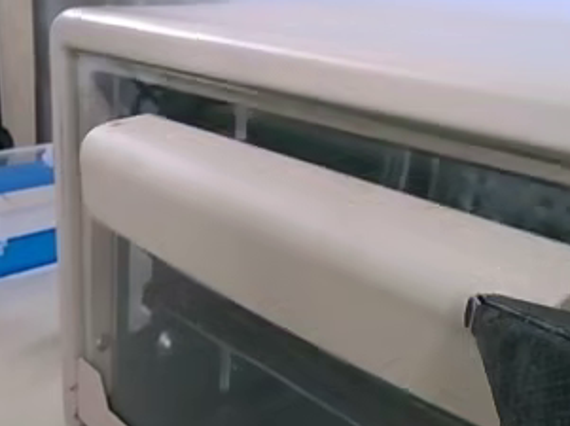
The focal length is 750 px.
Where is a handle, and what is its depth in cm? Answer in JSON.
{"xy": [349, 277], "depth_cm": 13.0}
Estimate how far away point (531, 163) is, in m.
0.142
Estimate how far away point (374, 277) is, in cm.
12.6
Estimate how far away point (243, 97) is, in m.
0.200
